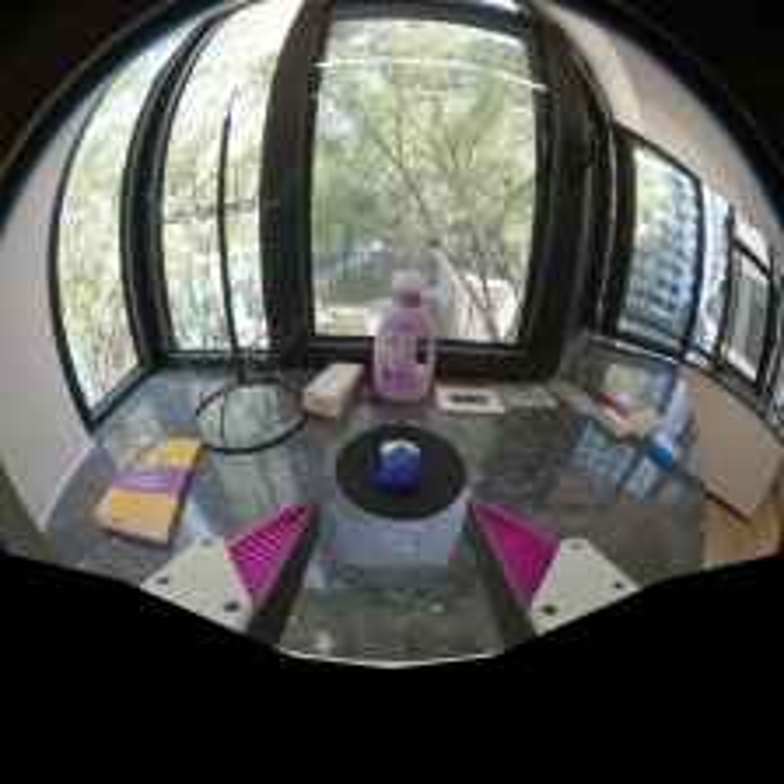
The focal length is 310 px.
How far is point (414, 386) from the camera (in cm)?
65.6
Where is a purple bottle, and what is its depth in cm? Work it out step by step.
Position in the image: (397, 376)
Endpoints: (376, 337), (432, 337)
Size in the image = 432 - 376 = 56 px
True size ≈ 11.4 cm
Depth = focal length × true size / size in the image = 310 × 11.4 / 56 = 63.1 cm
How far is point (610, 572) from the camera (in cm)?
6.5
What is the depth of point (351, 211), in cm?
60.6
